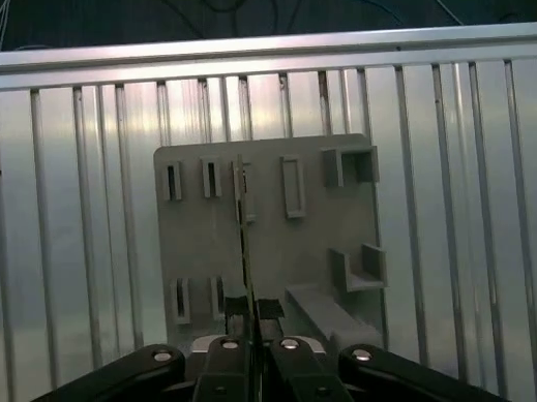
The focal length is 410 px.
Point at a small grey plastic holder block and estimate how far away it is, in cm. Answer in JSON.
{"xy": [367, 277], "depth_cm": 37.1}
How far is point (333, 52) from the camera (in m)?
0.414
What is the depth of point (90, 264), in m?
0.387
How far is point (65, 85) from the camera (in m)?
0.391
